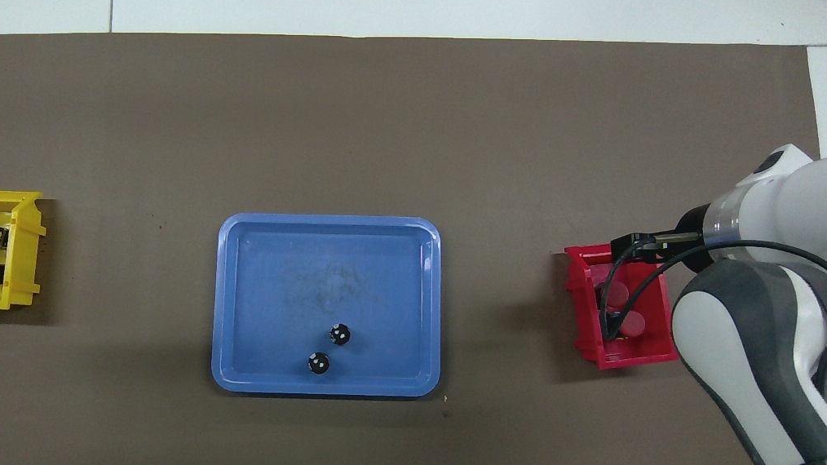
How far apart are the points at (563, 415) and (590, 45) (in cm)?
58.5
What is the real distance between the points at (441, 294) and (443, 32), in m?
0.426
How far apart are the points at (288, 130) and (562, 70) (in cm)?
44.8
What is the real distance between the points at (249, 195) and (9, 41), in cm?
46.7
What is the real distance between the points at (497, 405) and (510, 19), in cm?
61.6
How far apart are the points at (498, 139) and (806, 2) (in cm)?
56.2
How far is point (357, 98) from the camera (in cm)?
88.9
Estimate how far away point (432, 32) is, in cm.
90.3
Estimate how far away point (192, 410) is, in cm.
83.7
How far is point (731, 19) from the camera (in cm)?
90.9
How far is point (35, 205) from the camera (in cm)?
83.5
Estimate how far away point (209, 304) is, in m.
0.846
